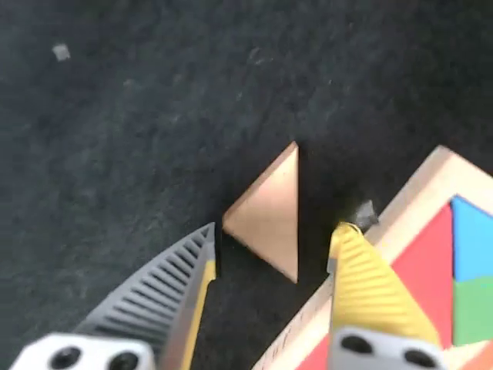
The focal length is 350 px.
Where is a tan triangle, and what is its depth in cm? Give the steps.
Location: (260, 219)
Opposite edges: (226, 211), (297, 211)
Apparent size = 297 - 226 = 71 px
Physical size: about 2.4 cm
Depth = focal length * physical size / apparent size = 350 * 2.4 / 71 = 11.8 cm
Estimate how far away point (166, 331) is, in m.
0.08
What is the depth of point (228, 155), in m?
0.11
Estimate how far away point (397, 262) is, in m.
0.12
